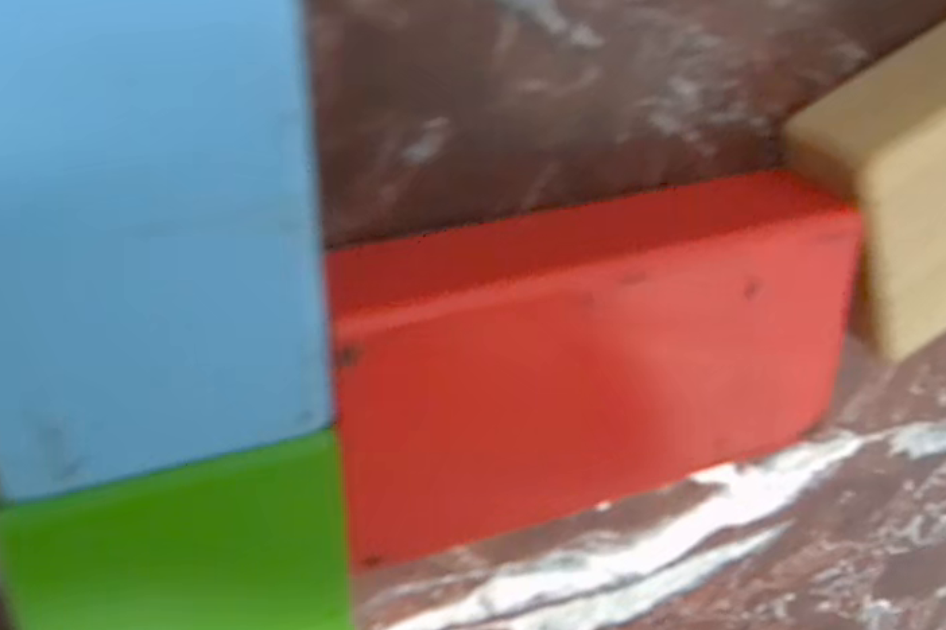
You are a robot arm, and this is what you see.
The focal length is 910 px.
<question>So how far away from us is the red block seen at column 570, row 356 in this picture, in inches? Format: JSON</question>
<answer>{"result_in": 3.7}</answer>
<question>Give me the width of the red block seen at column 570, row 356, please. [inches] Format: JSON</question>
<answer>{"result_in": 1.3}</answer>
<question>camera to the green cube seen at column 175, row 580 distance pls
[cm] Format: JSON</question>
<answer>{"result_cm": 8.4}</answer>
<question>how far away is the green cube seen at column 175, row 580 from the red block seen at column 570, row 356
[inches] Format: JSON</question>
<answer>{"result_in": 1.7}</answer>
